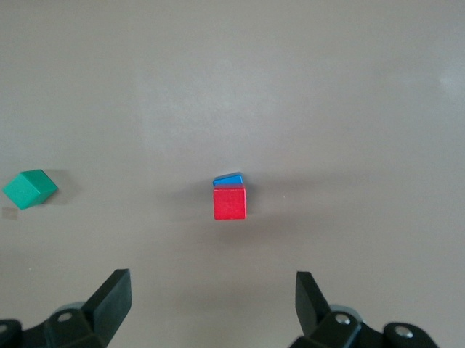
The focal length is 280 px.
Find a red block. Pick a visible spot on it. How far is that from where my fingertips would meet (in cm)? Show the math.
Where the fingertips would meet: at (215, 277), depth ≈ 16.4 cm
Red block: at (229, 201), depth ≈ 43.1 cm
Ahead = object depth − fingertip depth = 43.1 − 16.4 = 26.7 cm
Right of the fingertips ≈ 0.4 cm
Down from the fingertips ≈ -2.0 cm
Distance = √(ahead² + right² + down²) = √(26.7² + 0.4² + (-2.0)²) = 26.8 cm
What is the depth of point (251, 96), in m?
0.505
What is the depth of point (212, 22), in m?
0.488
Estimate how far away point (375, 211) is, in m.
0.531
